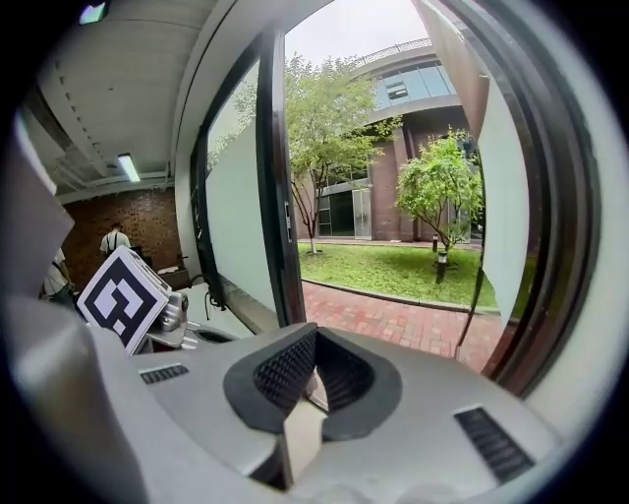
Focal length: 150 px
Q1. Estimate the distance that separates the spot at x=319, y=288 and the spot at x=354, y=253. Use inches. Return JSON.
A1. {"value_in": 95.9}

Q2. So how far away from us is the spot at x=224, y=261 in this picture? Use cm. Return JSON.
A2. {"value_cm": 133.6}

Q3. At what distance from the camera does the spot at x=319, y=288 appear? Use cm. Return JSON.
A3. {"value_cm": 248.7}

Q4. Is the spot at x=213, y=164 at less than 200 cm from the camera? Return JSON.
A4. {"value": true}

